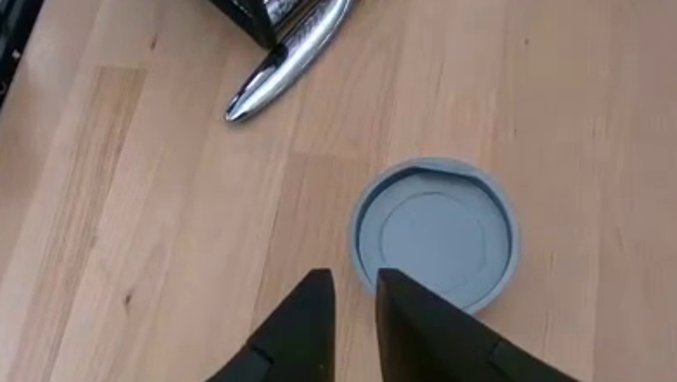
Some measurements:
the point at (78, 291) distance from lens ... 27 centimetres
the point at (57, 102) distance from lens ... 32 centimetres
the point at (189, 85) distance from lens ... 30 centimetres
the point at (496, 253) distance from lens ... 21 centimetres
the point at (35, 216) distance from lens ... 29 centimetres
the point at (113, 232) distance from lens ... 28 centimetres
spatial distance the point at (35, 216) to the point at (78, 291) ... 5 centimetres
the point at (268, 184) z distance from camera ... 27 centimetres
